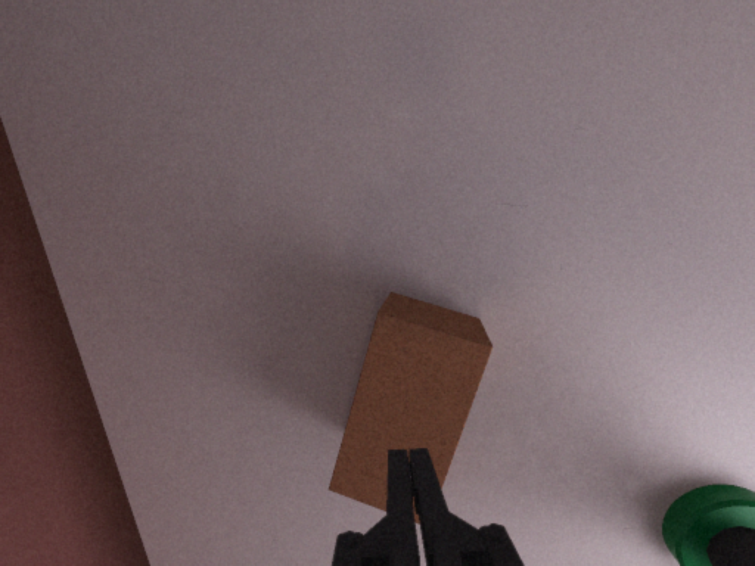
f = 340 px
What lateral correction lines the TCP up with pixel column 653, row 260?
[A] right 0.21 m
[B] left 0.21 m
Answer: [A]
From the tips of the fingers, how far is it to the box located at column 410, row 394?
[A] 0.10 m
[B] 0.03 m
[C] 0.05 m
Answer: [A]
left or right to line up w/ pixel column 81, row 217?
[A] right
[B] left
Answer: [B]
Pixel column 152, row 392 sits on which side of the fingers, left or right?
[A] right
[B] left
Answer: [B]
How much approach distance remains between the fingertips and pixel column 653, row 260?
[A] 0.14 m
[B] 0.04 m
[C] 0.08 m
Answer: [A]
